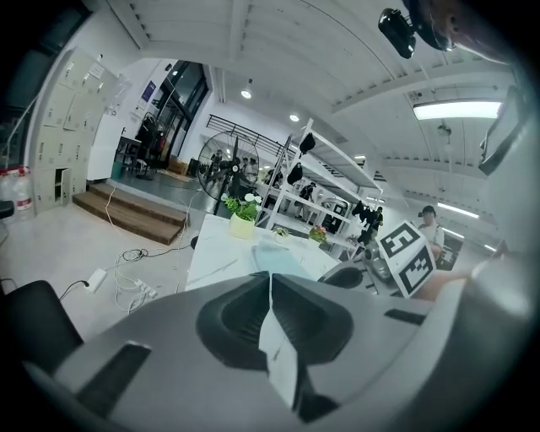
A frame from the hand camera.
the depth at point (169, 137)? Round it.

Approximately 3.6 meters.

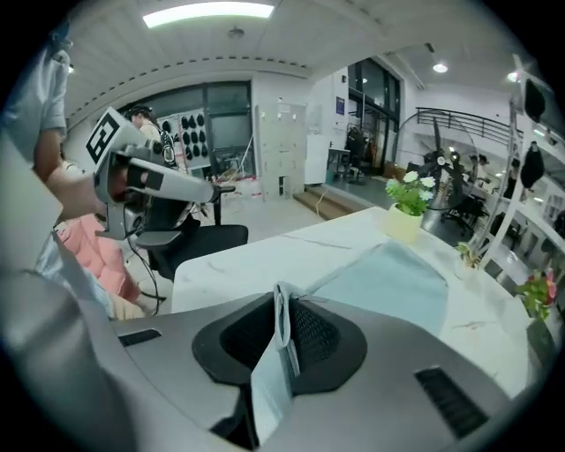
the depth at point (338, 274)? Round it.

Approximately 0.2 meters.

